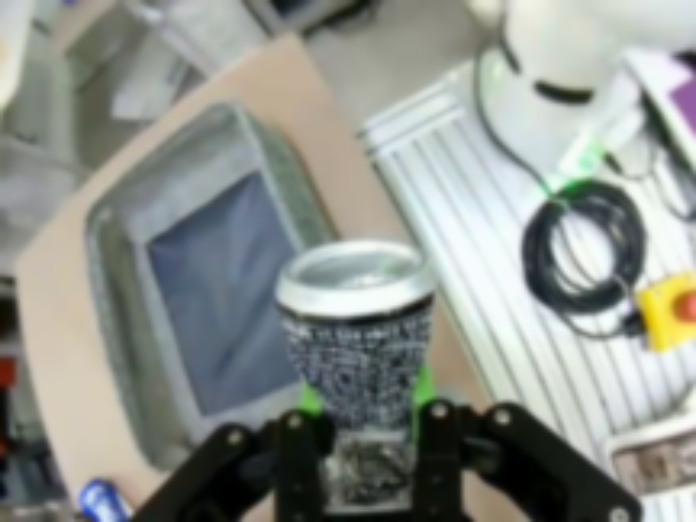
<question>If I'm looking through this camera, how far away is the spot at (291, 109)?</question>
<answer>390 mm</answer>
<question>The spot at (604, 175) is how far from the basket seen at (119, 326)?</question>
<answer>556 mm</answer>
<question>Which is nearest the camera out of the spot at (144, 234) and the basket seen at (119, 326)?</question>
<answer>the basket seen at (119, 326)</answer>
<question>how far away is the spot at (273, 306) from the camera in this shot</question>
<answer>355 mm</answer>
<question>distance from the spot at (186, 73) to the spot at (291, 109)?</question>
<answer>1578 mm</answer>
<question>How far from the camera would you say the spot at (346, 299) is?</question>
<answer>99 mm</answer>
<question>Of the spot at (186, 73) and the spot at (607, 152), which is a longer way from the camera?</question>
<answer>the spot at (186, 73)</answer>
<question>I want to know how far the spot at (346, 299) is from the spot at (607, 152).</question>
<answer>427 mm</answer>
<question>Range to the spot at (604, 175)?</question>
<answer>392 mm</answer>
